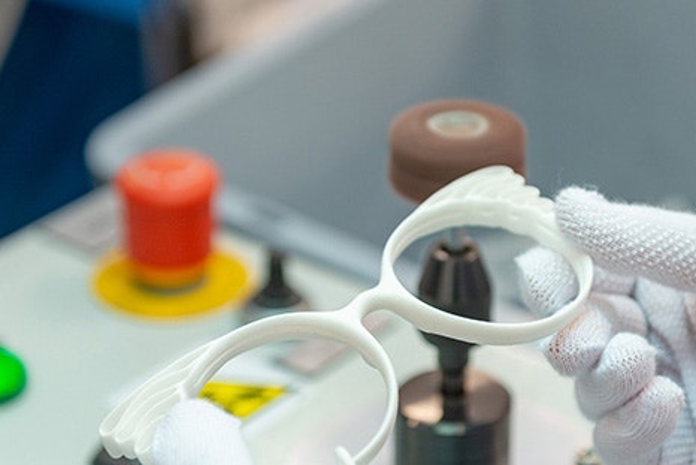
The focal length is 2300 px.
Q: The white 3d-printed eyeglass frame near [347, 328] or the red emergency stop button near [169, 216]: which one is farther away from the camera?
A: The red emergency stop button
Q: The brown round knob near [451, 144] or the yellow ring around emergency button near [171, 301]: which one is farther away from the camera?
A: The yellow ring around emergency button
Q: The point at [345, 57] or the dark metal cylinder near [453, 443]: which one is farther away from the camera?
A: The point at [345, 57]
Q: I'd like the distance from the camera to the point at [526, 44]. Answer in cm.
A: Approx. 113.3 centimetres
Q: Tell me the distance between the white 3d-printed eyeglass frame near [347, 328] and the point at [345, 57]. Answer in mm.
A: Approx. 463 millimetres
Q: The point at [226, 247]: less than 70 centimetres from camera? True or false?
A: False
